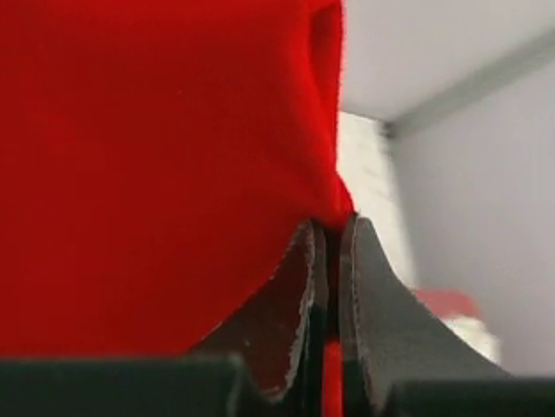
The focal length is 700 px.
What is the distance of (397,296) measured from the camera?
0.10 m

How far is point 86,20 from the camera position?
7.12 inches

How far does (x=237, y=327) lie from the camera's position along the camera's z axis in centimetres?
9.0

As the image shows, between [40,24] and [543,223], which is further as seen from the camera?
[543,223]

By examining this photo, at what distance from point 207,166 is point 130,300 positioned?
0.04m

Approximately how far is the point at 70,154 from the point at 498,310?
856 millimetres

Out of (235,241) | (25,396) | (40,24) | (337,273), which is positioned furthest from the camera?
(40,24)

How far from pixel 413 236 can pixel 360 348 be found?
0.99 metres

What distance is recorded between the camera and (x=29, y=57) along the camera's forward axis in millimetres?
185

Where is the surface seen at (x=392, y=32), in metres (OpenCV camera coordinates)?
(0.137, -0.210, 0.813)

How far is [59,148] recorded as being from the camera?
186 millimetres

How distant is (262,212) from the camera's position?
155 mm

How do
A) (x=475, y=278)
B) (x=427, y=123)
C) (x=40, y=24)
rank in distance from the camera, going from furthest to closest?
(x=427, y=123), (x=475, y=278), (x=40, y=24)

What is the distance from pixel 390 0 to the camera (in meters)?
0.74

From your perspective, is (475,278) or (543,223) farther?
(475,278)

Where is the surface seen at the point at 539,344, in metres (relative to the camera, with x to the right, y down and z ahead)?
(0.343, 0.178, 0.899)

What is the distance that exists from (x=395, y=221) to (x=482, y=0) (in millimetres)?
341

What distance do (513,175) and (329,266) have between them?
0.89m

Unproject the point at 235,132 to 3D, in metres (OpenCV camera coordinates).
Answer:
(-0.009, -0.017, 0.158)

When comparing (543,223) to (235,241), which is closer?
(235,241)

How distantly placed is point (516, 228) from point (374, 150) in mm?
228

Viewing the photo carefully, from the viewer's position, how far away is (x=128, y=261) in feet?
0.58

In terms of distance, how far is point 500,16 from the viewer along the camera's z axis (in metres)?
0.81
